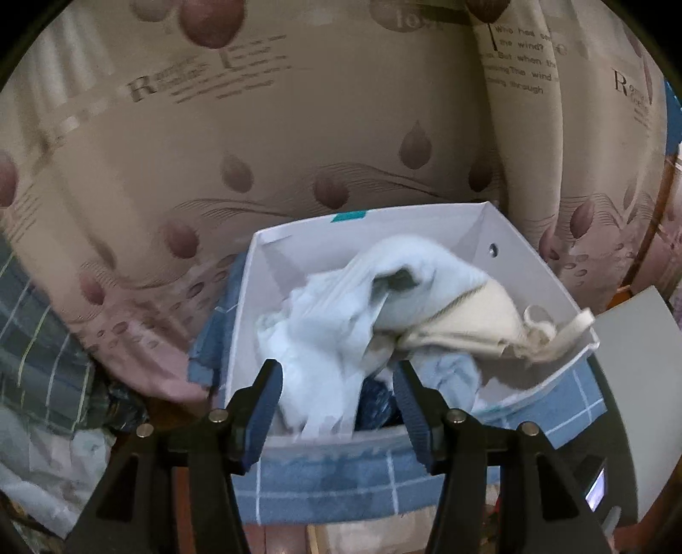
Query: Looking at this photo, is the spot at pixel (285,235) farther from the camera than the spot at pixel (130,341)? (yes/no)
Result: no
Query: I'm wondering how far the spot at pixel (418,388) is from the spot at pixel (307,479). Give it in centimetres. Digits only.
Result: 18
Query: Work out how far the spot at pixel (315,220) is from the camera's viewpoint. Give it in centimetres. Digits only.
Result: 28
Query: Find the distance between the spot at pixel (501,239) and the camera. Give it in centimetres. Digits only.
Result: 27
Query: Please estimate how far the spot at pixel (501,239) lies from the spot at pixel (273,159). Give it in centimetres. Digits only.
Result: 35
